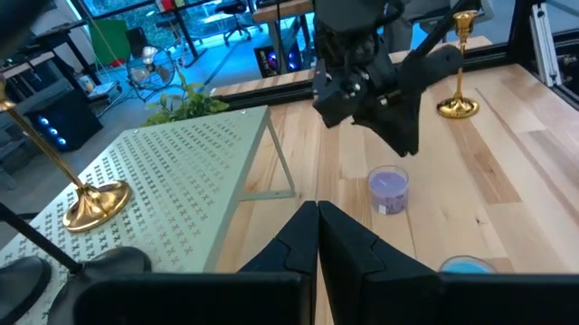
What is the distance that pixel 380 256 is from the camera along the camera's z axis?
65 millimetres

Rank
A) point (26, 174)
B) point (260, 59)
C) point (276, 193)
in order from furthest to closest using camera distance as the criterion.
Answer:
point (26, 174), point (260, 59), point (276, 193)

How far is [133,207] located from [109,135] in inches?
145.58

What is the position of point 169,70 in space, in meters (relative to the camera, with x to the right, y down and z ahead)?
(-1.545, -1.208, 3.702)

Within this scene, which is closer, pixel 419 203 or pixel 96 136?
pixel 419 203

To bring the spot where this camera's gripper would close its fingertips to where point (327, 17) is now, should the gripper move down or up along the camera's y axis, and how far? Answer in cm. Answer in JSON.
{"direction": "up", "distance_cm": 15.8}

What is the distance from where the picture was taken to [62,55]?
366.7 centimetres

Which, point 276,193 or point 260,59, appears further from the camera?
point 260,59

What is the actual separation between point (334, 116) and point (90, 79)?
457.6 centimetres

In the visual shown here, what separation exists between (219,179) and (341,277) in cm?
22.8

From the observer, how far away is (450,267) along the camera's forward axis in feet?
0.94

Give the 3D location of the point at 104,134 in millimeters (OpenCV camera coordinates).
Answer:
(-2244, -382, 3491)

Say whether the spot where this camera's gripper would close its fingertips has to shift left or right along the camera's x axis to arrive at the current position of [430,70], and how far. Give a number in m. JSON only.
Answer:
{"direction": "right", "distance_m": 0.130}

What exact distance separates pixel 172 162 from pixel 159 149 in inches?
1.90

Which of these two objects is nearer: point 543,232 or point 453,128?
point 543,232

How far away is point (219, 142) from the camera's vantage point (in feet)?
1.12

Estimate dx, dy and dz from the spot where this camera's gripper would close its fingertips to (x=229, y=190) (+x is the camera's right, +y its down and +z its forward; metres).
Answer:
(-0.067, 0.004, 0.158)

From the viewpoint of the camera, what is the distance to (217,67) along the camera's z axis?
12.007ft

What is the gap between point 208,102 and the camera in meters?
0.54

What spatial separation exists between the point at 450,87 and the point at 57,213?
68.6 cm

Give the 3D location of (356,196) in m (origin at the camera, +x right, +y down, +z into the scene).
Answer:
(0.097, 0.045, 0.436)

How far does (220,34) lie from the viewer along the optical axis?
4.32 meters

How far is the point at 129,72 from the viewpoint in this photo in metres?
3.64

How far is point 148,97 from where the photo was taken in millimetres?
3843

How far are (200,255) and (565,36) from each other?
32.13 inches

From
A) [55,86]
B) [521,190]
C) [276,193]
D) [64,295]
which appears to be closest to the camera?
[64,295]

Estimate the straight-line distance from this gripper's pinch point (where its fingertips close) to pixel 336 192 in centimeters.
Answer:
34.9
